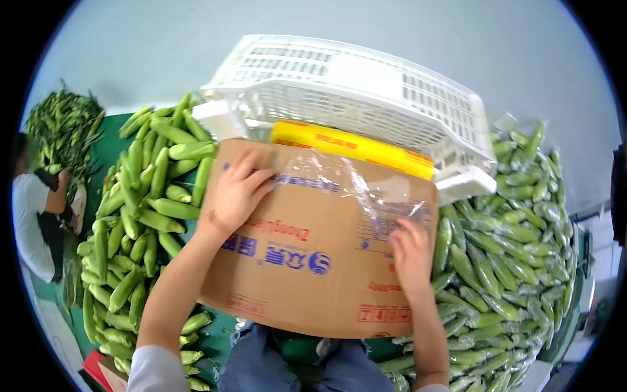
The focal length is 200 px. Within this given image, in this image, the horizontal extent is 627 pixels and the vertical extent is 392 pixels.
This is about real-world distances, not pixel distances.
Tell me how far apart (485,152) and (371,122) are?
290 mm

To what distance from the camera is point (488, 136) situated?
0.27 meters

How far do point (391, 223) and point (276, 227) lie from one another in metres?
0.21

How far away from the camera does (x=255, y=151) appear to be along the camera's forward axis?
1.155ft

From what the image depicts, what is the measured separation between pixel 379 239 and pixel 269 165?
0.25 metres

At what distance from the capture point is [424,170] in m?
0.46

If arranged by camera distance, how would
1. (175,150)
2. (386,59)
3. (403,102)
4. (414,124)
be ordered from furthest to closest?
1. (175,150)
2. (414,124)
3. (386,59)
4. (403,102)

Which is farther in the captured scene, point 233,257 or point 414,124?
point 414,124

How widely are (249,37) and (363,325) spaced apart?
594 millimetres

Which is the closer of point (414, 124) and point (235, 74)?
point (235, 74)

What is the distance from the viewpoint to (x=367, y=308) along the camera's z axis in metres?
0.32

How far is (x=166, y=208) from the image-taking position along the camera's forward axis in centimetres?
52.1

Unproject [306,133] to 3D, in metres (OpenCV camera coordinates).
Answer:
(-0.034, -0.148, 0.464)

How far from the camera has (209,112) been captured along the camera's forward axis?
0.28 meters

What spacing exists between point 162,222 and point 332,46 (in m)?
0.70

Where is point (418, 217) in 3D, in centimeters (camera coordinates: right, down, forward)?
(20.4, 4.4, 38.4)

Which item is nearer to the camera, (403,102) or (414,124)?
(403,102)

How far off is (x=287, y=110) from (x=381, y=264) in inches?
17.13

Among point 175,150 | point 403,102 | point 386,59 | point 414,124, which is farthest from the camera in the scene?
point 175,150

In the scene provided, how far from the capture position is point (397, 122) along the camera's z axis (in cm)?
43.4

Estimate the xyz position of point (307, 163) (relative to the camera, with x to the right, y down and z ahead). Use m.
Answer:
(-0.024, -0.063, 0.385)

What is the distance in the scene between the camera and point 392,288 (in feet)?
1.12

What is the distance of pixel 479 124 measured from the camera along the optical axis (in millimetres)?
273
